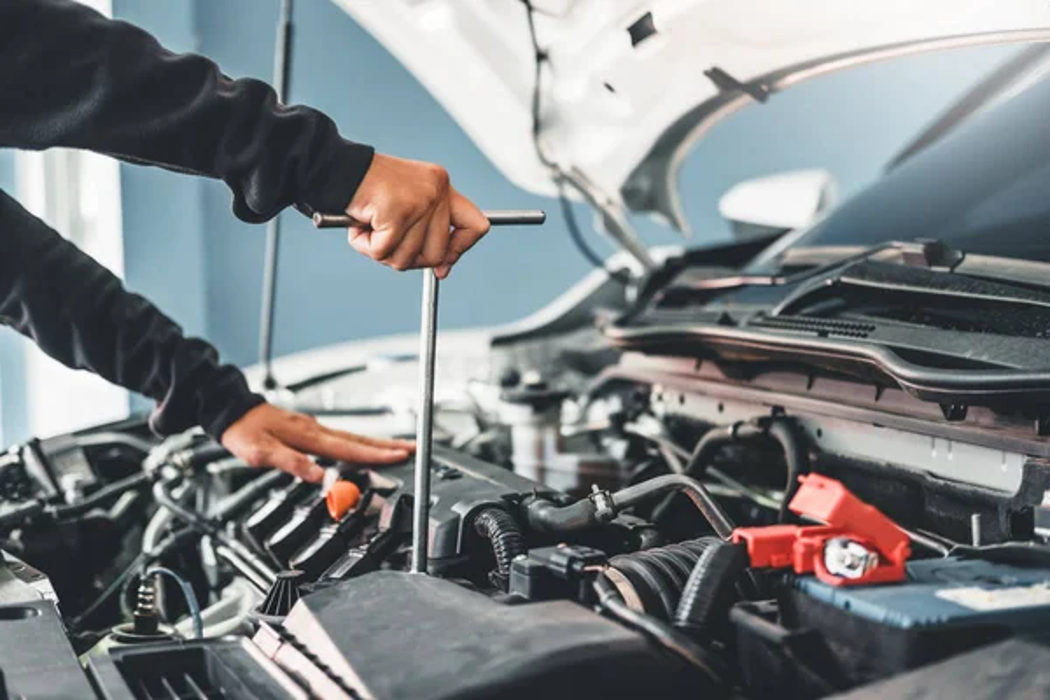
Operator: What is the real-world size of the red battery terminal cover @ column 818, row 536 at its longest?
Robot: 12 centimetres
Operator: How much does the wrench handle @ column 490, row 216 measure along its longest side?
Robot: 20 centimetres
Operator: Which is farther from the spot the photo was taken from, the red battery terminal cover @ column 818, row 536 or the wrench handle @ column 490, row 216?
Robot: The wrench handle
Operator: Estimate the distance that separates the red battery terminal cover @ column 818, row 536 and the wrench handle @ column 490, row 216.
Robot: 44 centimetres
